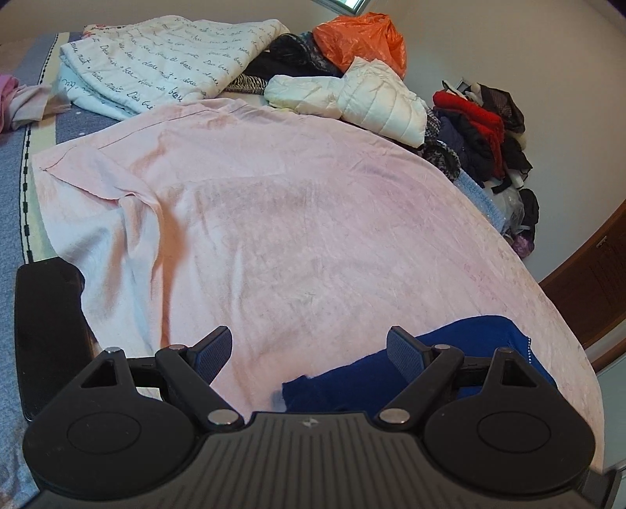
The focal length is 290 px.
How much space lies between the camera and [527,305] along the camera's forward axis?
0.57 m

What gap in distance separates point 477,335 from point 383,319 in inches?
6.78

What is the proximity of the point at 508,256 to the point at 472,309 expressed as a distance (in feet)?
1.40

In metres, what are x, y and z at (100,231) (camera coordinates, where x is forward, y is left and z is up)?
(0.202, 0.178, 0.023)

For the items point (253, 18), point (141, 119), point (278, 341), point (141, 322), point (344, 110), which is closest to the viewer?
point (141, 322)

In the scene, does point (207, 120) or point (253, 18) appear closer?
point (207, 120)

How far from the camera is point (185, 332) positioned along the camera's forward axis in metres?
0.20

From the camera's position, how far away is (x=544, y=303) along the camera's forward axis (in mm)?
663

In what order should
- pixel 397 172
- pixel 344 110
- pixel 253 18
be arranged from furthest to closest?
pixel 253 18 > pixel 344 110 > pixel 397 172

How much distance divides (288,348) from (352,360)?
0.216ft

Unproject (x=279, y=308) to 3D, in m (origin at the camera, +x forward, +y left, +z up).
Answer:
(0.258, 0.027, -0.044)

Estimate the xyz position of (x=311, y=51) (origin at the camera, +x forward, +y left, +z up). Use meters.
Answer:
(0.760, -0.007, 0.657)

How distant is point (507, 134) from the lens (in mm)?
1543

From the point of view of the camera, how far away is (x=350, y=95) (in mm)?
693

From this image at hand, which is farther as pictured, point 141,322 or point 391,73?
point 391,73

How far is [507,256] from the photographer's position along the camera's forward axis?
68.9cm

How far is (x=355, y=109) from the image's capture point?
2.305 feet

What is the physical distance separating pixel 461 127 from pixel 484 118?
0.553 ft

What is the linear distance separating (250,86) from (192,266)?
639mm

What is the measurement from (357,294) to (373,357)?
7.5 centimetres

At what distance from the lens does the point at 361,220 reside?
40.6 centimetres

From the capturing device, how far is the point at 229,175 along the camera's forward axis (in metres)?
0.35

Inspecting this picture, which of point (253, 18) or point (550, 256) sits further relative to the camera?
point (550, 256)
